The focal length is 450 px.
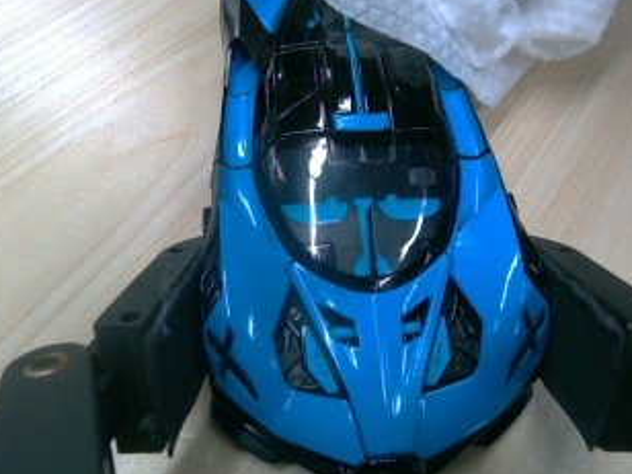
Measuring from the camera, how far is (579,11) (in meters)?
0.118

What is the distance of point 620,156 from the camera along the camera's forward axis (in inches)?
5.16

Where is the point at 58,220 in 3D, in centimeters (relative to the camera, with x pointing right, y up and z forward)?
(-7.0, 0.4, 12.1)

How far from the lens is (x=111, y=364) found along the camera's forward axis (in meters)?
0.061

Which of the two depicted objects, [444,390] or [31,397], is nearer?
[31,397]

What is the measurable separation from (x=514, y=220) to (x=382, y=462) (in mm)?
50

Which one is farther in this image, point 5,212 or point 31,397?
point 5,212

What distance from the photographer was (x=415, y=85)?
9.8 cm

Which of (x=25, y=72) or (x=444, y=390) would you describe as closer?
(x=444, y=390)

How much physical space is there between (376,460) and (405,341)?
0.021 m

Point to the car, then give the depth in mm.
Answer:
(370,259), 87 mm

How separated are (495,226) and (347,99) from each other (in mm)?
41

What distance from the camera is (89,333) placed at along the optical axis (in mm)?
105

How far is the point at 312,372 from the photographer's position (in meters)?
0.080

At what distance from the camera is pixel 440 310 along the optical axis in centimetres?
8.3

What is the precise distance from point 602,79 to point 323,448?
15.0cm

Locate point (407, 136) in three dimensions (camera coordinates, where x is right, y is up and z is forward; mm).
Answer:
(19, 21, 94)

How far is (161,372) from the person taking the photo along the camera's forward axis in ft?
0.208
